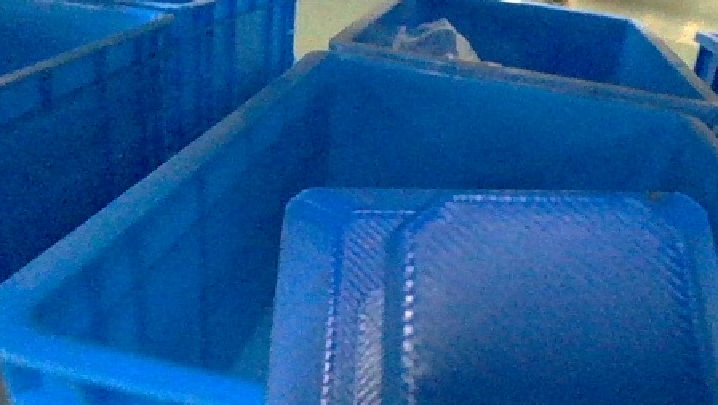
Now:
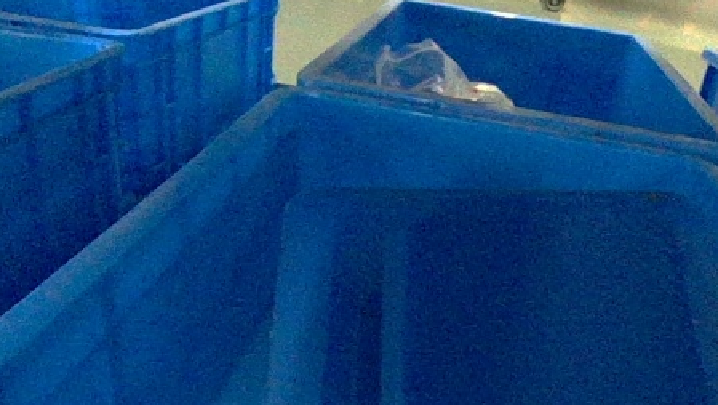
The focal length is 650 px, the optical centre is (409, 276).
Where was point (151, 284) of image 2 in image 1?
[227, 189]
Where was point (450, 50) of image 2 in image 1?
[461, 30]
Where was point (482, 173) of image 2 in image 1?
[493, 128]
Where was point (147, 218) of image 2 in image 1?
[225, 134]
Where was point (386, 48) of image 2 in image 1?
[402, 29]
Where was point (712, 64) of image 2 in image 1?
[703, 46]
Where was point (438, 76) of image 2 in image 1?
[451, 53]
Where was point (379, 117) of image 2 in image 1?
[403, 77]
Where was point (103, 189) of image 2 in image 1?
[154, 144]
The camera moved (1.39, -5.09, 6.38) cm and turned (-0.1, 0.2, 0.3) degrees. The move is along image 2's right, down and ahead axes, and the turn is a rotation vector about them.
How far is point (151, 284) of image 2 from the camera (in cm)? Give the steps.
Same point in image 1: (227, 189)
Lens distortion: small
With the camera's turn undone = (227, 189) rotated by (0.1, -0.2, -0.3) degrees = (224, 189)
Disparity in y = 189 − 284 = -95 px
Pixels from centre = 189 − 276 = -87 px
Depth = (focal length × move down − pixels from centre × move ahead) / disparity = (650 × (-5.09) − (-87) × 6.38) / (-95) = (-3308.5 − (-555.06)) / (-95) = -2753.44 / (-95) = 29.0 cm
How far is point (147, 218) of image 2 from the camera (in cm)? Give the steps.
Same point in image 1: (225, 134)
Lens distortion: small
With the camera's turn undone = (225, 134) rotated by (0.1, -0.2, -0.3) degrees = (222, 134)
Disparity in y = 134 − 218 = -84 px
Pixels from centre = 134 − 276 = -142 px
Depth = (focal length × move down − pixels from centre × move ahead) / disparity = (650 × (-5.09) − (-142) × 6.38) / (-84) = (-3308.5 − (-905.96)) / (-84) = -2402.54 / (-84) = 28.6 cm
